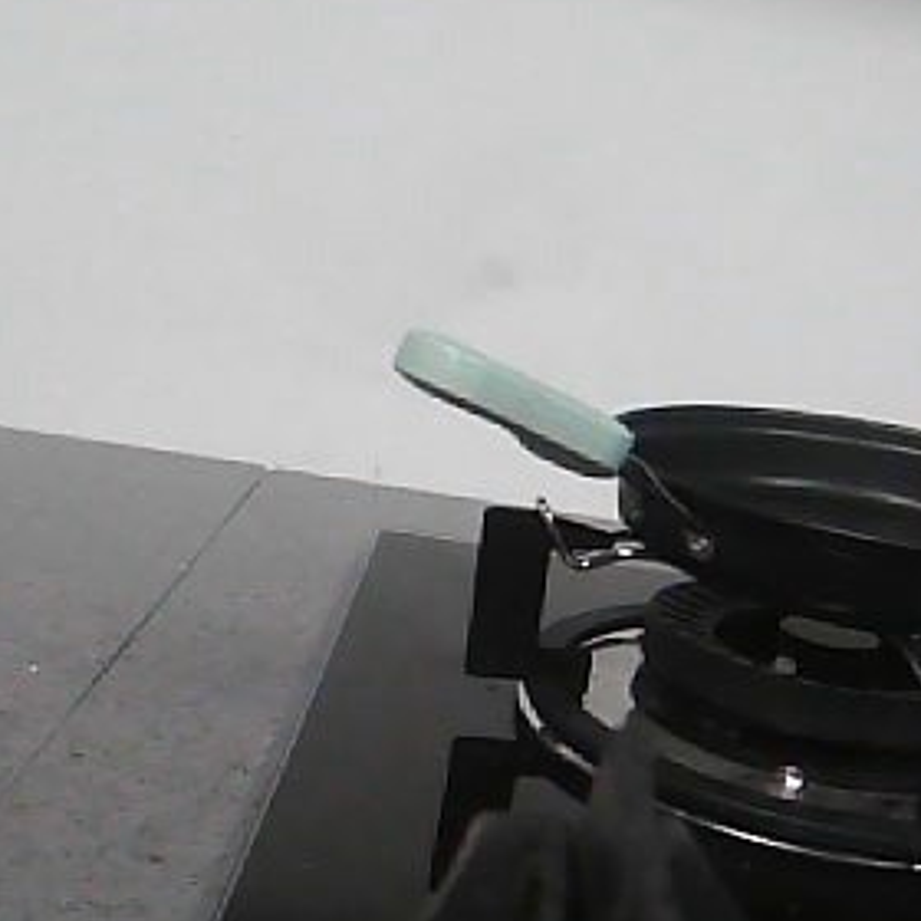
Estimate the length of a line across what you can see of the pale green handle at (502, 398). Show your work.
True size ≈ 6.3 cm
Opposite edges: (399, 347), (626, 460)
Size in the image = √((626 - 399)² + (460 - 347)²) = 254 px
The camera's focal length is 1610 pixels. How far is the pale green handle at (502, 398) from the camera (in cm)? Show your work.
Distance = focal length · true size / size in the image = 1610 · 6.3 / 254 = 39.9 cm
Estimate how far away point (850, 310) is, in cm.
72.5
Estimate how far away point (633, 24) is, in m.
0.687
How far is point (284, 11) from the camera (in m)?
0.680
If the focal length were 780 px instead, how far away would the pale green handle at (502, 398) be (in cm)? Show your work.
Distance = focal length · true size / size in the image = 780 · 6.3 / 254 = 19.3 cm
